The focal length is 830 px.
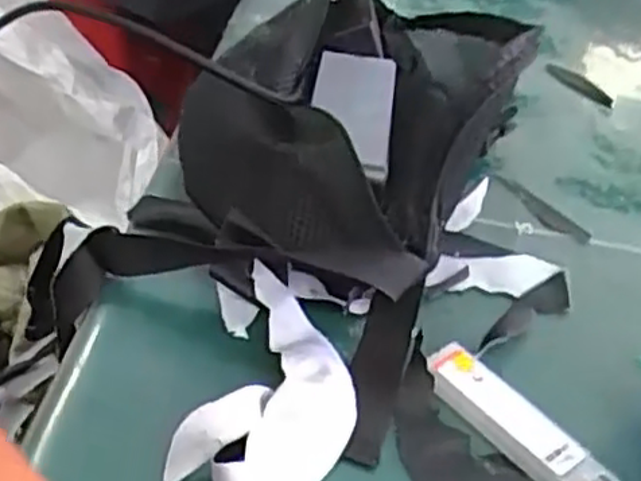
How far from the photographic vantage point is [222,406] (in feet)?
1.16

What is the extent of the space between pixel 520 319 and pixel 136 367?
203 millimetres

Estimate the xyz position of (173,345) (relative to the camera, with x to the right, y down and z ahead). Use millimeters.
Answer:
(-75, 53, 412)

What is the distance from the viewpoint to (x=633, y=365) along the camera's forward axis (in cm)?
45.2

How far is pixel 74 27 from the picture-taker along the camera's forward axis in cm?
125.3

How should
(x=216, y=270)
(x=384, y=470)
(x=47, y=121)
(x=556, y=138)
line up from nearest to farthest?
(x=384, y=470), (x=216, y=270), (x=556, y=138), (x=47, y=121)

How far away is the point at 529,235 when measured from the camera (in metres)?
0.51

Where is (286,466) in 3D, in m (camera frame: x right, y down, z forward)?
(-0.015, 0.099, 0.358)

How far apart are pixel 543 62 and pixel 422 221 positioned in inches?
10.96

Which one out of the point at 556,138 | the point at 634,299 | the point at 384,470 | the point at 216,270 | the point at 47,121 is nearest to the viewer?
the point at 384,470

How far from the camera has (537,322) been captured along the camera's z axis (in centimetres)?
46.2

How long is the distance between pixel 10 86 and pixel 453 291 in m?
0.97

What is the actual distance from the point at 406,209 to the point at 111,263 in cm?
16.0

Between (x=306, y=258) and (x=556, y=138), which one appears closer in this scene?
(x=306, y=258)

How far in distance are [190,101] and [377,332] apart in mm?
213

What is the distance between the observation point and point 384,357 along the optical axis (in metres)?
0.41

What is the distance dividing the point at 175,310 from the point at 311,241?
0.262ft

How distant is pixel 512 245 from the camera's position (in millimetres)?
510

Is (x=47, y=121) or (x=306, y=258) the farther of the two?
(x=47, y=121)

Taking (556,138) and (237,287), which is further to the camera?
(556,138)

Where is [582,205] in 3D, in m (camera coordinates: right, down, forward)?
(0.159, -0.020, 0.550)

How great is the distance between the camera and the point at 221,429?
352mm

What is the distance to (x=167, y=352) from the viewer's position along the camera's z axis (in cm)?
40.9
